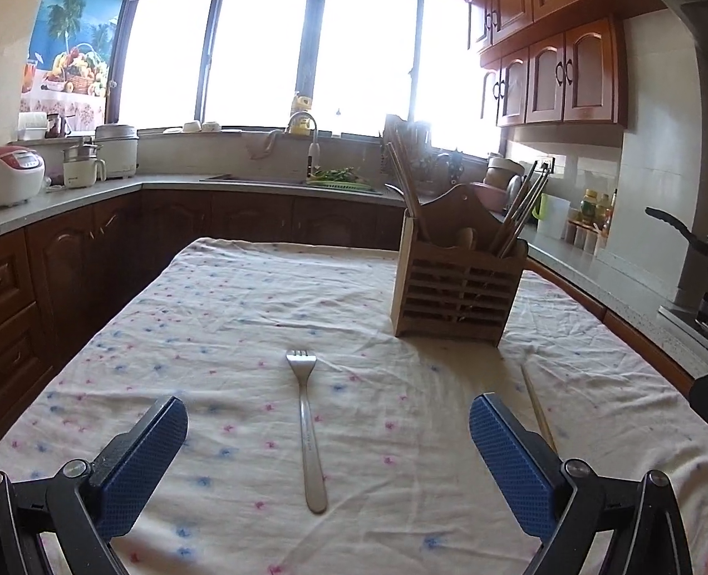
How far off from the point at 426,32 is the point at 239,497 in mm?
2443

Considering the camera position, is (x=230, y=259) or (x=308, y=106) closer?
(x=230, y=259)

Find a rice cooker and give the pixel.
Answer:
(5,177)

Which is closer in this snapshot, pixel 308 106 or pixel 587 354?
pixel 587 354

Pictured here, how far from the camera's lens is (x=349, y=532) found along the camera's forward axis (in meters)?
0.164

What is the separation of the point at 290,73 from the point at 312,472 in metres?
2.192

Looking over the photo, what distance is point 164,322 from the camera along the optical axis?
1.140ft

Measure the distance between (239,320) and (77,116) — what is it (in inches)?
81.29

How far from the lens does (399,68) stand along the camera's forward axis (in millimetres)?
1835

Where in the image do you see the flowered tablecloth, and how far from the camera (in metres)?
(231, 333), 0.351 metres

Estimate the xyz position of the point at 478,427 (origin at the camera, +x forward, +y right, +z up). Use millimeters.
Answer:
(104, 43, -47)

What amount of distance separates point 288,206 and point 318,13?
143.4 cm

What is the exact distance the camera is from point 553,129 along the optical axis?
1.249 m

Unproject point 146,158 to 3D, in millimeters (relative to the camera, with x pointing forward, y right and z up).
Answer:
(1724, -1251, 809)

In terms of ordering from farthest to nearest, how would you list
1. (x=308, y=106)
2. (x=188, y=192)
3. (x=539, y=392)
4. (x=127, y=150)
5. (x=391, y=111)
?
(x=391, y=111) > (x=308, y=106) > (x=127, y=150) > (x=188, y=192) > (x=539, y=392)

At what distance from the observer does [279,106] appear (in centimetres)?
187.9

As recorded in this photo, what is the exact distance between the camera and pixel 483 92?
169.9 cm

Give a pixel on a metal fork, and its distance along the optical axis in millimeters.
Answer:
(307,422), 248 millimeters

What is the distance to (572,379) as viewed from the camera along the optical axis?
349 mm

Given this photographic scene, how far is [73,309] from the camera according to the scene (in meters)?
0.888
